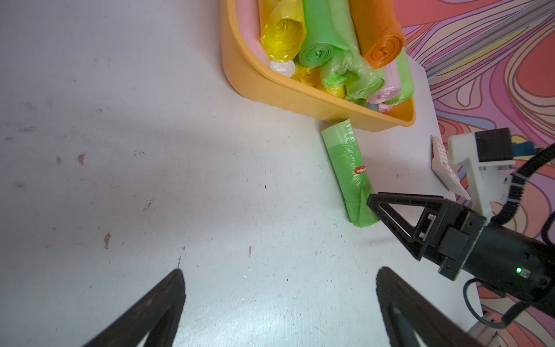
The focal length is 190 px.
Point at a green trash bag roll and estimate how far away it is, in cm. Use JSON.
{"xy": [342, 146], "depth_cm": 28.0}
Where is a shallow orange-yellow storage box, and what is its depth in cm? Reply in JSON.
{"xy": [259, 83], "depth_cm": 19.9}
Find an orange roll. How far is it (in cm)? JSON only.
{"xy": [378, 29], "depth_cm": 21.5}
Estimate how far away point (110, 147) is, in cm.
16.4
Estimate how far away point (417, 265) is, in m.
0.380
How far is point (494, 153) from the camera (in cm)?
19.7
